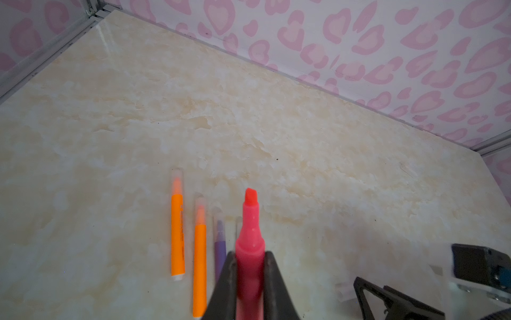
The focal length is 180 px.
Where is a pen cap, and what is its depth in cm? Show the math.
Pixel: (176, 175)
Edge pixels: (176, 168), (176, 194)
Apparent span = 194 - 168 = 26 px
True span: about 4.0 cm
Distance = focal length * true span / apparent span = 180 * 4.0 / 26 = 27.7 cm
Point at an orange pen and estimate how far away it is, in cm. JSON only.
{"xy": [176, 200], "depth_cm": 24.6}
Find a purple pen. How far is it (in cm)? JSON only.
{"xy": [219, 226], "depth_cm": 25.4}
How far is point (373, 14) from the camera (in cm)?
37.8
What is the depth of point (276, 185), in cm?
31.6
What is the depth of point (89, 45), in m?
0.34
